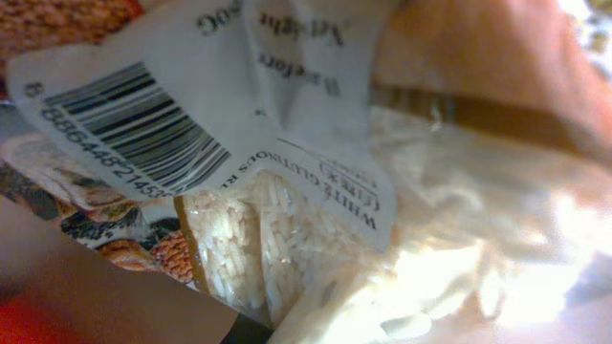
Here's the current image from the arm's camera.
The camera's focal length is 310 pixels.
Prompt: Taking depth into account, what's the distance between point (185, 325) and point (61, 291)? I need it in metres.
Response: 0.060 m

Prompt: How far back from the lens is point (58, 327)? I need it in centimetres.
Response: 15.5 cm

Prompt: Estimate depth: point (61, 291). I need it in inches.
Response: 5.7 in

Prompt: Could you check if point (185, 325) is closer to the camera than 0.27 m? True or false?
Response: true

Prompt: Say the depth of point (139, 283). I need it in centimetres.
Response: 13.7 cm

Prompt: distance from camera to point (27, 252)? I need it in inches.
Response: 5.2 in

